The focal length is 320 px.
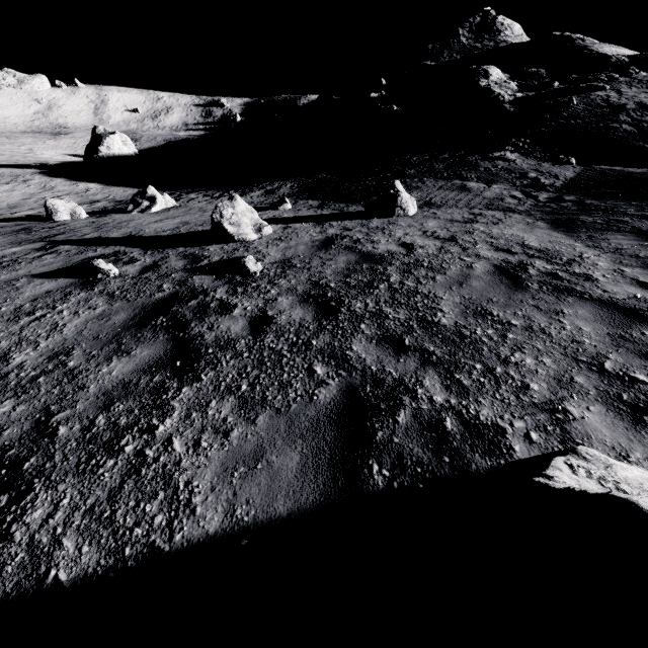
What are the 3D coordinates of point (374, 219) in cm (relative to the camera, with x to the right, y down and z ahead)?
(159, -332, 1027)

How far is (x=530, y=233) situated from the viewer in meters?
7.67

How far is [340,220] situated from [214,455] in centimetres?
889

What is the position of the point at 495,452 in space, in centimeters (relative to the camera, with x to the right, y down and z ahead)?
(142, 106, 268)

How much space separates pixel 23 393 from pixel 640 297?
8.12 metres

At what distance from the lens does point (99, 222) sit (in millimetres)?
12711

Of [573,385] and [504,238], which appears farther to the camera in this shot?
[504,238]

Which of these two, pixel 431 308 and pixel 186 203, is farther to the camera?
pixel 186 203

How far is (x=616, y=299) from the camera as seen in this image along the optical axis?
178 inches

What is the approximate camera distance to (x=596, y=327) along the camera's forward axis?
3990mm

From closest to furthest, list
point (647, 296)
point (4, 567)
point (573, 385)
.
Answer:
point (4, 567)
point (573, 385)
point (647, 296)

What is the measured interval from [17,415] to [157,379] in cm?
142

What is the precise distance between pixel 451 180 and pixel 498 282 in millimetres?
11181

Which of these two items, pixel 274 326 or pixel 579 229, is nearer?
pixel 274 326

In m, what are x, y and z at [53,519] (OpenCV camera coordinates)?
(-2.11, 1.52, 2.52)

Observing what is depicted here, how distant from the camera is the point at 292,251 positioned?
24.9 ft

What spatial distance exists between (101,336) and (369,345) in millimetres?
3941

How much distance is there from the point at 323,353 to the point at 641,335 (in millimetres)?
3735

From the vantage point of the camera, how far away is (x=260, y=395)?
139 inches

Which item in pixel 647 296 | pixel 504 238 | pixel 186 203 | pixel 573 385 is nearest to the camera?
pixel 573 385

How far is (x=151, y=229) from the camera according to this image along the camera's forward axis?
35.9 feet

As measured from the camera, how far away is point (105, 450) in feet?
10.0

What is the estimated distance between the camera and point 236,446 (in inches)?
118
